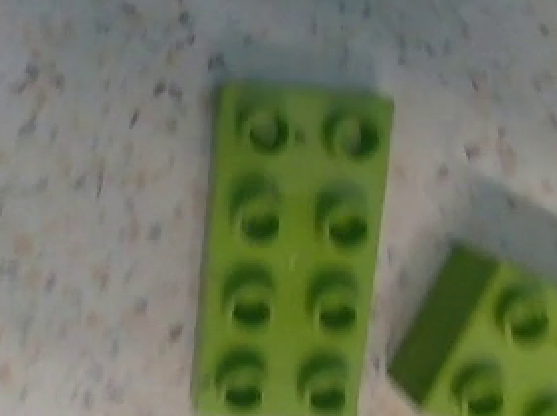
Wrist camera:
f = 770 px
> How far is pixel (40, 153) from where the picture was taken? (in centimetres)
Pixel (40, 153) sits about 14.0 centimetres away.
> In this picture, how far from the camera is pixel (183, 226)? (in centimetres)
Roughly 14.8 centimetres.
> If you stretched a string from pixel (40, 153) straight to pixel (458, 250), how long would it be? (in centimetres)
Straight line: 8.4 centimetres.
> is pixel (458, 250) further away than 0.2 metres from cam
No
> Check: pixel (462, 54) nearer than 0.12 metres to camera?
No
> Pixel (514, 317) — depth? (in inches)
I'd estimate 5.7 inches.
